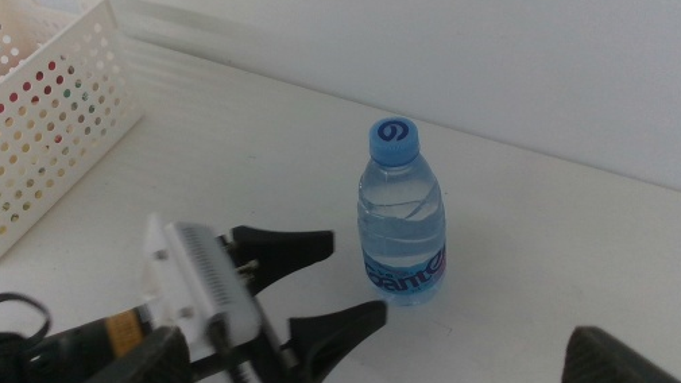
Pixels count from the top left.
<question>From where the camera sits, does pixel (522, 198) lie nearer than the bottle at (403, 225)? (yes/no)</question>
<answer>No.</answer>
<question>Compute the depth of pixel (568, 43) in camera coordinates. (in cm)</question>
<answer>50.1 centimeters.</answer>
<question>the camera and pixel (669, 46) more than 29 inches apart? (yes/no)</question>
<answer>No.</answer>
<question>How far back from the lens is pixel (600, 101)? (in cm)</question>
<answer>52.3 centimeters.</answer>
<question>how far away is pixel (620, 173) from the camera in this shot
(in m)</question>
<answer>0.561 meters.</answer>
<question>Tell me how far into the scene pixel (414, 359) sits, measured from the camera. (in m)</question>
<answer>0.450 meters.</answer>
